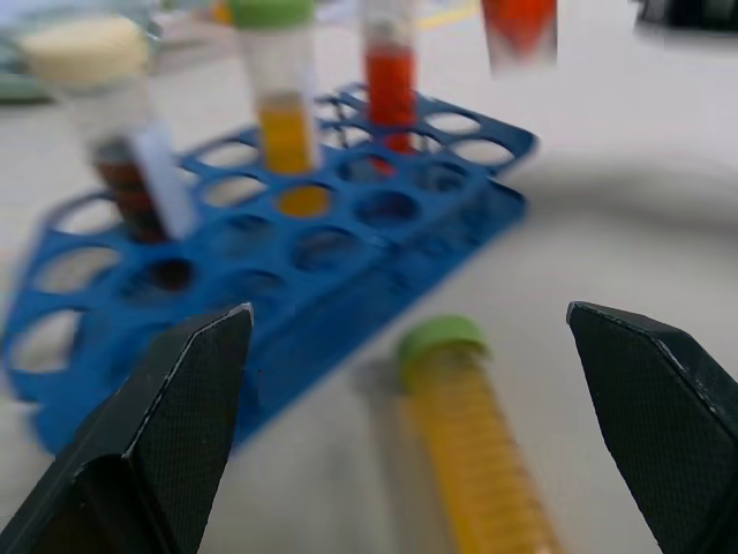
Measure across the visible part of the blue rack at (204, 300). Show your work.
True size ≈ 20.2 cm
Edge pixels: (12, 382), (491, 179)
Apparent size = sqrt((491 - 12)^2 + (382 - 179)^2) = 520 px
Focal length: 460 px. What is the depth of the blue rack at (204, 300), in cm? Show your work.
Depth = focal length * true size / apparent size = 460 * 20.2 / 520 = 17.9 cm
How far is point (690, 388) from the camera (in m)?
0.064
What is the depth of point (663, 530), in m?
0.070
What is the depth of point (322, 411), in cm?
17.8
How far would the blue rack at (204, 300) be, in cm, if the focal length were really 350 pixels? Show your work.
Depth = focal length * true size / apparent size = 350 * 20.2 / 520 = 13.6 cm
